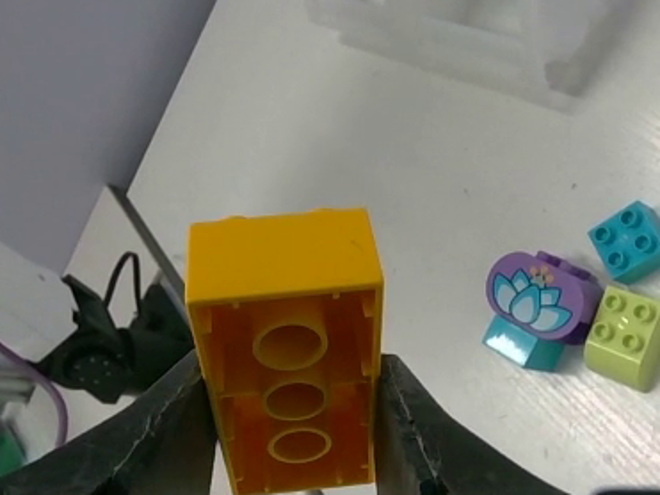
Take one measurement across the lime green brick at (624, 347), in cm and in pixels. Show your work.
True size ≈ 4.5 cm
Endpoints: (613, 379), (642, 298)
Apparent size = sqrt((642 - 613)^2 + (379 - 298)^2) = 86 px
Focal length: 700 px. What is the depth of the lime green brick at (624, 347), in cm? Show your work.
Depth = focal length * true size / apparent size = 700 * 4.5 / 86 = 36.6 cm
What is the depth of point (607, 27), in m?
0.41
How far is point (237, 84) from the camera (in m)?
0.69
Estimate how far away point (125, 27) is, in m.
0.76
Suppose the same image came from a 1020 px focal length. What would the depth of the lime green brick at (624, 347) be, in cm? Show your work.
Depth = focal length * true size / apparent size = 1020 * 4.5 / 86 = 53.4 cm
